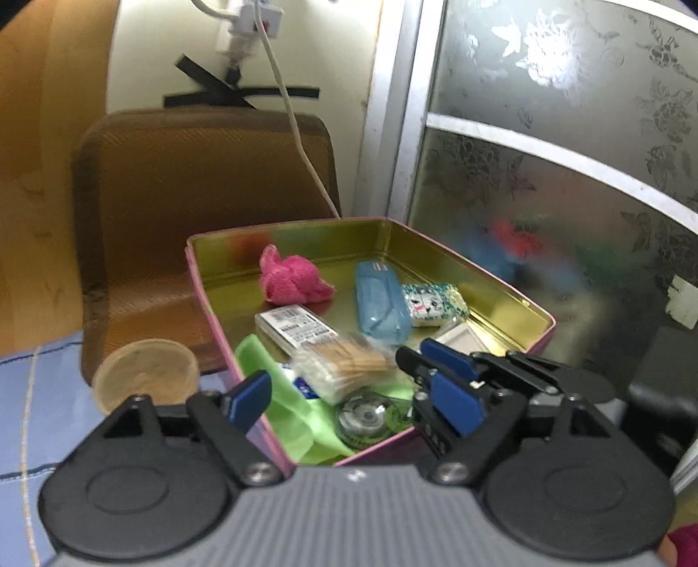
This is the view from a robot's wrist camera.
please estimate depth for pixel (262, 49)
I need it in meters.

I'd say 0.317 m.

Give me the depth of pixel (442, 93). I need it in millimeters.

Depth: 425 mm.

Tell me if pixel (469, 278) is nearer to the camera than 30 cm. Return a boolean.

False

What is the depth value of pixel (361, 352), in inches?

Estimated at 9.6 in.

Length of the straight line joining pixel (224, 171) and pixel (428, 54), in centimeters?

They're about 37.0 cm apart.

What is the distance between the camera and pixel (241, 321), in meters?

0.328 m, roughly.

